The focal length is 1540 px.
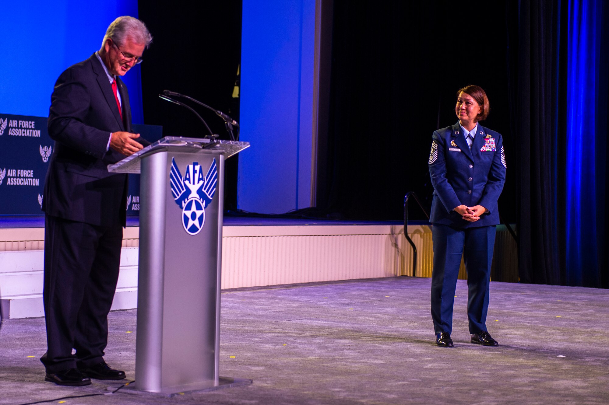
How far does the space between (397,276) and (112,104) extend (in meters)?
9.53

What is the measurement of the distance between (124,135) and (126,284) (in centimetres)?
460

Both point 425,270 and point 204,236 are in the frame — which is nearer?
point 204,236

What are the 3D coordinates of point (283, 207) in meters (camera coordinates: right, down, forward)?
(-0.25, 0.07, 18.73)

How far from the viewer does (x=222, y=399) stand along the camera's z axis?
4.76 metres

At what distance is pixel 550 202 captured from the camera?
13.1 metres

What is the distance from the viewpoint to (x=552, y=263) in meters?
13.1

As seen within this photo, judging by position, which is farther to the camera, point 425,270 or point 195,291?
point 425,270

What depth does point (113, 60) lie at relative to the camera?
17.0 feet

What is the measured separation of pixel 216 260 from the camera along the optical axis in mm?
5016

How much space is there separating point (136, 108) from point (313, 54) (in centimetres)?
250

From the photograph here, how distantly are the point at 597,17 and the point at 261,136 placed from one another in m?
7.13

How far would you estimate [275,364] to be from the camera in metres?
6.06

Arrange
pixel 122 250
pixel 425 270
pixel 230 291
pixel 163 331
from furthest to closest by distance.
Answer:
pixel 425 270
pixel 230 291
pixel 122 250
pixel 163 331

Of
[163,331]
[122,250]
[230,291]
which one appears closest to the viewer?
[163,331]

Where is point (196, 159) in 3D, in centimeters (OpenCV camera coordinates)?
(-34, -14, 487)

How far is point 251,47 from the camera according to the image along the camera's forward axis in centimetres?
1947

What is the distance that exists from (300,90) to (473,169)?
1165 cm

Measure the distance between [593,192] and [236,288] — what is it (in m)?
3.13

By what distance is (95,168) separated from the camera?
203 inches

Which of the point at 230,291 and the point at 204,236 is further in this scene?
the point at 230,291

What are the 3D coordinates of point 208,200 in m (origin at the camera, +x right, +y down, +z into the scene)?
(-0.31, 0.00, 4.94)

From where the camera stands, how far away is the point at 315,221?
15602 millimetres
